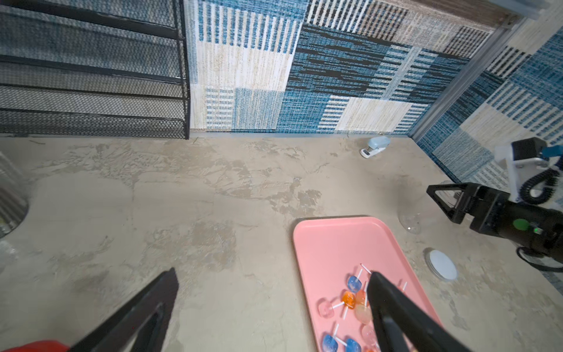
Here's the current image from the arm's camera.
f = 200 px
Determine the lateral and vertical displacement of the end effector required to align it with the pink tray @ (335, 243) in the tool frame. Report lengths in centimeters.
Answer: Right 12 cm; down 20 cm.
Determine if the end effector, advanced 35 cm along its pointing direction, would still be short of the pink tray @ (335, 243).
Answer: No.
